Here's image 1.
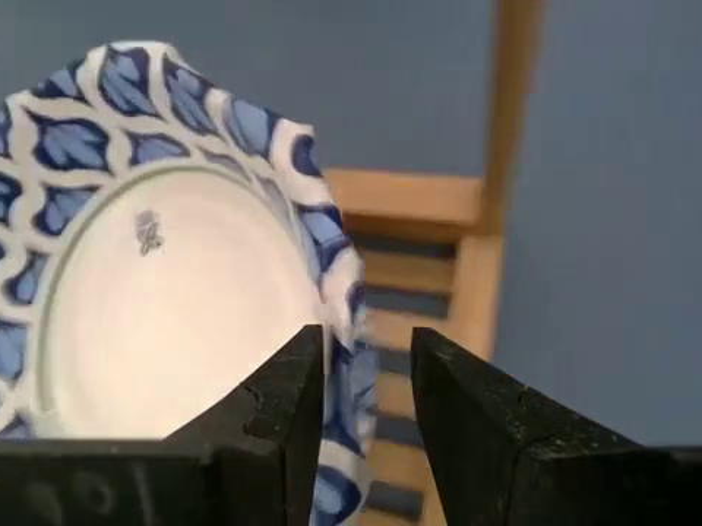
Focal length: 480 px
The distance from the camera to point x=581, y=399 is 8 in.
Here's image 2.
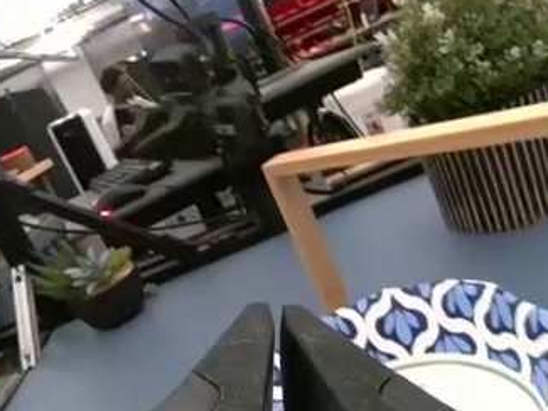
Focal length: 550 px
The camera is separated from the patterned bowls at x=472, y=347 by 11 in.
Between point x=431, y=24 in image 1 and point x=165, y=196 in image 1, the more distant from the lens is point x=431, y=24 in image 1.
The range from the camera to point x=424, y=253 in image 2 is 22 in.
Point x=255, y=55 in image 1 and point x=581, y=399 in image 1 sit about 10 in from each other.
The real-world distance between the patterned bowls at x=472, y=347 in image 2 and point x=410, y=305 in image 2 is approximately 2 in.
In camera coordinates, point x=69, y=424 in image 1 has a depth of 7 in.
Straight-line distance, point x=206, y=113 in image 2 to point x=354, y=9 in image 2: 118 in.
